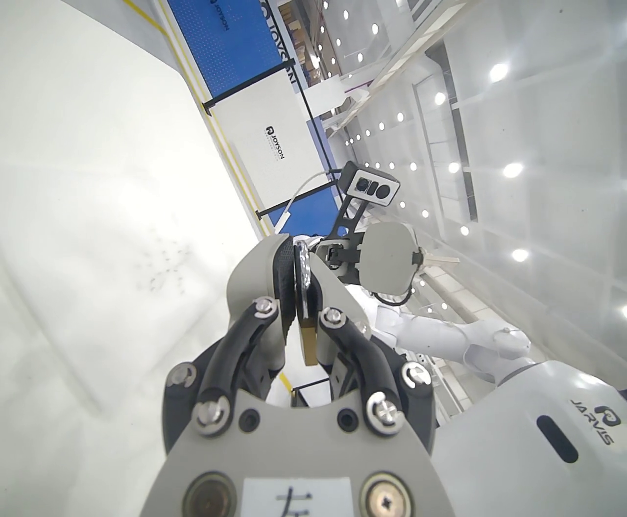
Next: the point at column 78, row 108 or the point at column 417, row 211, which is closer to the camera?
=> The point at column 78, row 108 is closer to the camera.
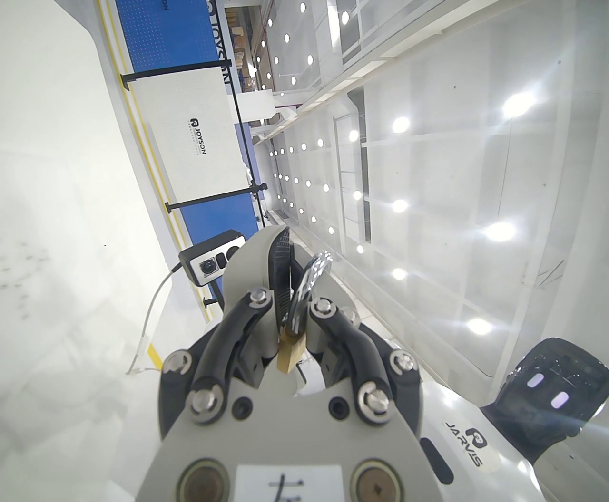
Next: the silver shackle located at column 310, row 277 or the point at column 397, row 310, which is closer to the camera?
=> The silver shackle located at column 310, row 277 is closer to the camera.
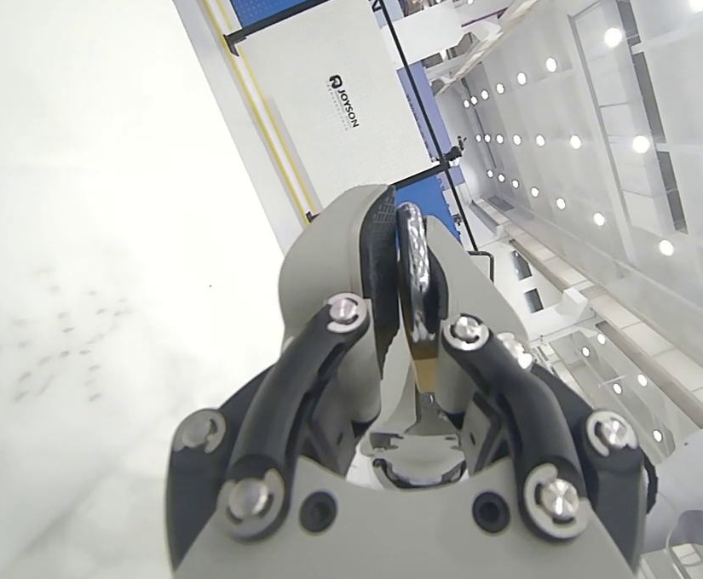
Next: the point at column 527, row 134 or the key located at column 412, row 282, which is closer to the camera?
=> The key located at column 412, row 282 is closer to the camera.
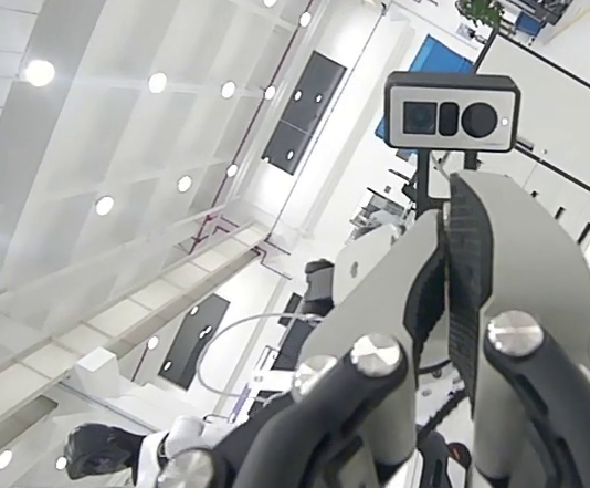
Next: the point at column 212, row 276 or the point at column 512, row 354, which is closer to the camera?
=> The point at column 512, row 354 is closer to the camera.
